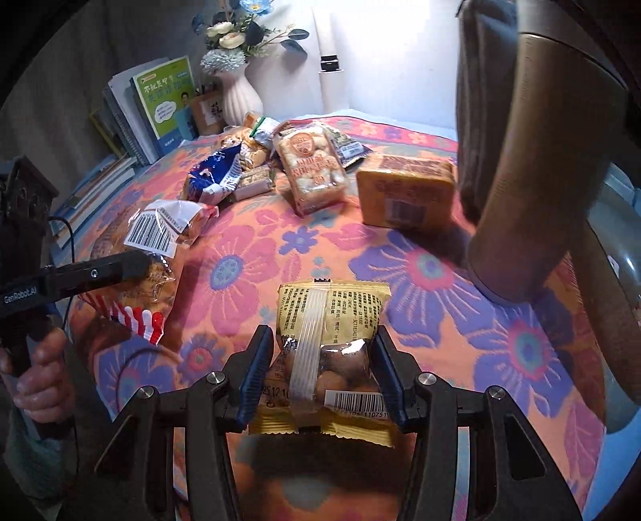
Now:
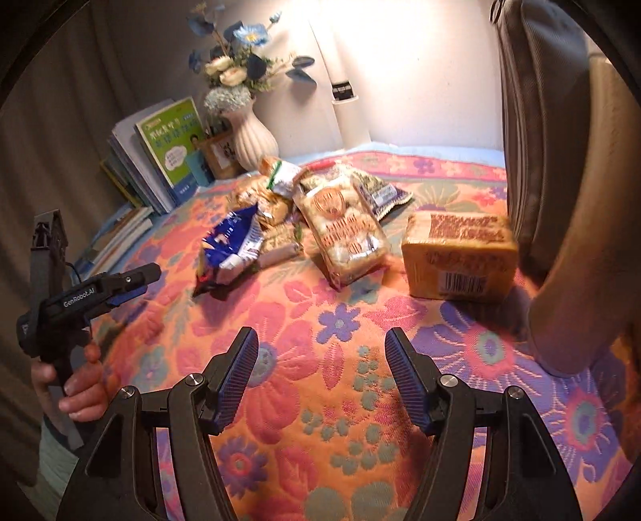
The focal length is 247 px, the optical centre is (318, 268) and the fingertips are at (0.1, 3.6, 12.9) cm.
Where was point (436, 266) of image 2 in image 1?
[384, 194]
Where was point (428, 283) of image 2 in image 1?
[377, 211]
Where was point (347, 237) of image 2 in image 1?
[313, 171]
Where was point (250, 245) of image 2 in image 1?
[230, 179]
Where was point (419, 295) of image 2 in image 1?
[370, 223]
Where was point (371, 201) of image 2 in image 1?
[339, 153]
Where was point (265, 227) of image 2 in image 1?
[244, 169]
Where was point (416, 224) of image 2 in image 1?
[370, 161]
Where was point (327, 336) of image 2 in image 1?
[288, 249]
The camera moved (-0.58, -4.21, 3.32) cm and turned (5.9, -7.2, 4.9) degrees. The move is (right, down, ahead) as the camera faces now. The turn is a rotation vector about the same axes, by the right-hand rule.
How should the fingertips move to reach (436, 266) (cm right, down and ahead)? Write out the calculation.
Match in image 1: (384, 194)
Lens distortion: too large to triangulate
Depth ≈ 14.1 cm
Right of the camera ≈ 7.3 cm
Down from the camera ≈ -0.1 cm
From the fingertips = (right, down, depth) - fingertips = (7.3, -0.1, 14.1) - (0.1, 3.6, 12.9) = (7.2, -3.7, 1.2) cm
Between the fingers? no
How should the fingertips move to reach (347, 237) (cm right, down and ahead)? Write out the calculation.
Match in image 1: (313, 171)
Lens distortion: too large to triangulate
Depth ≈ 18.3 cm
Right of the camera = (x - centre x) * depth / focal length = (347 - 318) * 18.3 / 247 = 2.1 cm
Down from the camera = (y - centre y) * depth / focal length = (237 - 268) * 18.3 / 247 = -2.3 cm
From the fingertips = (right, down, depth) - fingertips = (2.1, -2.3, 18.3) - (0.1, 3.6, 12.9) = (2.0, -5.9, 5.4) cm
Between the fingers? no
